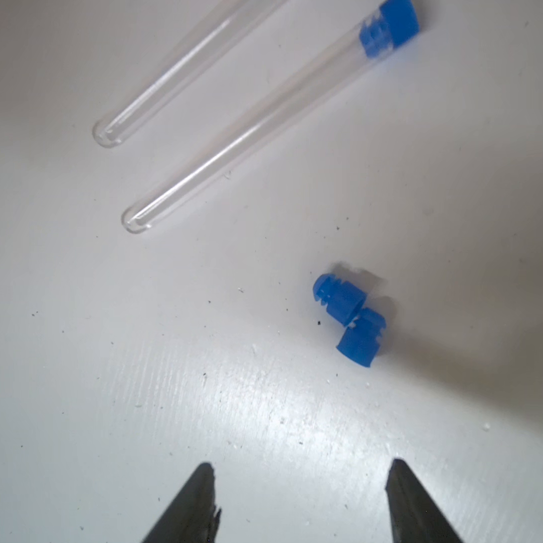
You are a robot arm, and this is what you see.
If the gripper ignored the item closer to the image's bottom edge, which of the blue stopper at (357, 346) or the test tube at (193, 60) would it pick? The test tube
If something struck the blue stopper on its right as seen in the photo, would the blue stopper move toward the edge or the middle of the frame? The middle
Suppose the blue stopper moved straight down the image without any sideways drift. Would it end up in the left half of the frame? No
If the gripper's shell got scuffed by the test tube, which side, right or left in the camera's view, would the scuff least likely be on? Right
